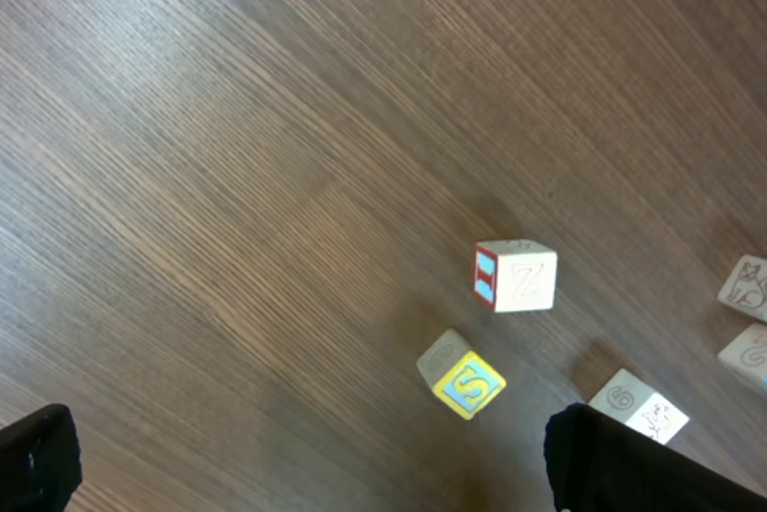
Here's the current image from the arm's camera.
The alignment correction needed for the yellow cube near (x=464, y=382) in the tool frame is 7 cm to the right and 10 cm down.
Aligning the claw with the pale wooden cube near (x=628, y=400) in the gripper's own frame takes 17 cm to the right and 12 cm down.
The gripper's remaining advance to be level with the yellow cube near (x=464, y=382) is 13 cm.
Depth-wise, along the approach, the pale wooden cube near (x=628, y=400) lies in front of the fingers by 14 cm.
